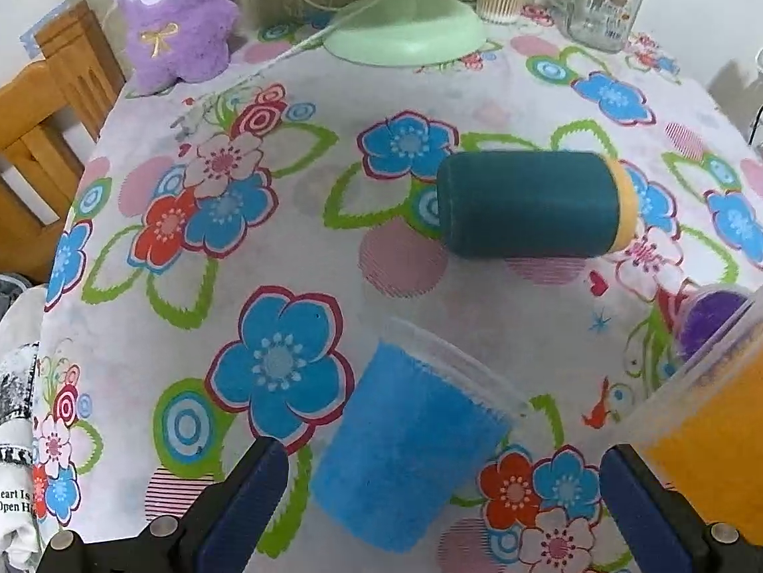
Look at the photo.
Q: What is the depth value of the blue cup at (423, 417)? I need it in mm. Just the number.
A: 142
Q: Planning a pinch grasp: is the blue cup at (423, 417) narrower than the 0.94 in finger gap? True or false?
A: False
